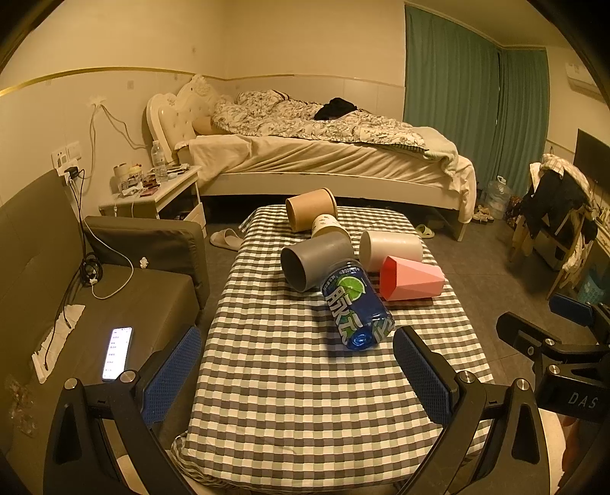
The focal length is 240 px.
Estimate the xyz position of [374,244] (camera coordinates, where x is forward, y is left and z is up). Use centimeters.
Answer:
(35.5, -12.3, 2.6)

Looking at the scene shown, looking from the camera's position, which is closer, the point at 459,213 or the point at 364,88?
the point at 459,213

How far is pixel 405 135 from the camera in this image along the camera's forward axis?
111.7 cm

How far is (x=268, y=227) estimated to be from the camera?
1.658 feet

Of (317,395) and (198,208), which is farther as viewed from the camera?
(198,208)

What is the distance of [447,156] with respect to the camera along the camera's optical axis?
42.68 inches

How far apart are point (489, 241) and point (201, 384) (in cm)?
215.0

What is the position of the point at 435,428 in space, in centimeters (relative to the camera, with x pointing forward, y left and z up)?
(18.0, -15.7, -19.0)

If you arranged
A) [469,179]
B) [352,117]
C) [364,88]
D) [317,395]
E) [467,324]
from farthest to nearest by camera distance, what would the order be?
[364,88] > [352,117] > [469,179] > [467,324] > [317,395]

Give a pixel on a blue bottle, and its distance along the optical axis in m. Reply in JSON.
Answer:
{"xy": [357, 305], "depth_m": 0.258}

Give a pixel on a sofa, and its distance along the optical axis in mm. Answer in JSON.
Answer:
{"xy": [126, 297], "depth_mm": 586}

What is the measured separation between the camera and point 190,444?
6.72 inches

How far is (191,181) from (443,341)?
1.301m

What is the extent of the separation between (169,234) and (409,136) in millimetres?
1309

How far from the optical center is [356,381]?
242mm

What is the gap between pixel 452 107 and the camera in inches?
79.06

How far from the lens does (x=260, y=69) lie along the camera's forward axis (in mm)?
1971

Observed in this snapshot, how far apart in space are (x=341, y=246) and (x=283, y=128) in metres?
1.234

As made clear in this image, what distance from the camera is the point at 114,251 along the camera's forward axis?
69.0 cm
